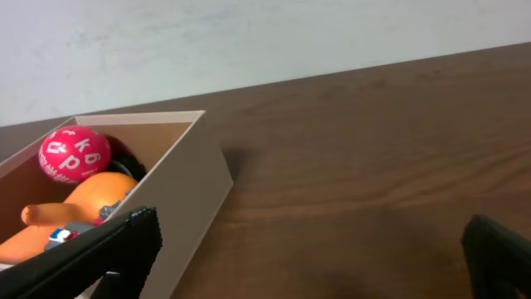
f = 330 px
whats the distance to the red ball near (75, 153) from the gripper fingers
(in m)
about 0.344 m
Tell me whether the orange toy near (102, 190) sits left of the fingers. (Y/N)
Y
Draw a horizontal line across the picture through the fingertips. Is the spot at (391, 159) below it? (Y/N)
N
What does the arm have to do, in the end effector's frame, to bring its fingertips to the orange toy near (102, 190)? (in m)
left by 0.208 m / down by 0.129 m / forward by 0.190 m
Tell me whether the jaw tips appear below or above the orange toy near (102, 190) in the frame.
below
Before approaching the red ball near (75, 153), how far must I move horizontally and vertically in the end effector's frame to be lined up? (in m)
left by 0.246 m / down by 0.103 m
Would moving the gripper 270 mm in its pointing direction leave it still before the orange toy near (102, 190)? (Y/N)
N
